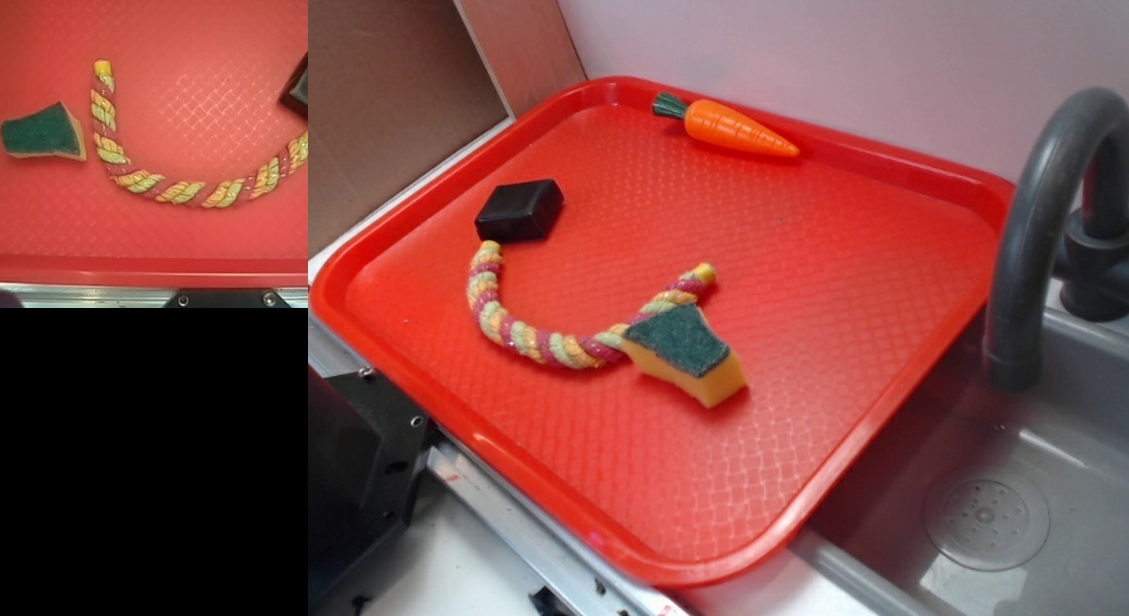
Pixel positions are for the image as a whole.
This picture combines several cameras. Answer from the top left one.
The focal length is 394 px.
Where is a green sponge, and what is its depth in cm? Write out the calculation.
Pixel: (42, 131)
Edges: (6, 152), (80, 128)
Size in pixels = √((80 − 6)² + (152 − 128)²) = 78 px
Real size ≈ 5.2 cm
Distance from the camera = focal length × real size / size in pixels = 394 × 5.2 / 78 = 26.3 cm
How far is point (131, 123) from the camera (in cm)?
29.4
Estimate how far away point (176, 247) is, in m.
0.284
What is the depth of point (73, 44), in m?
0.300
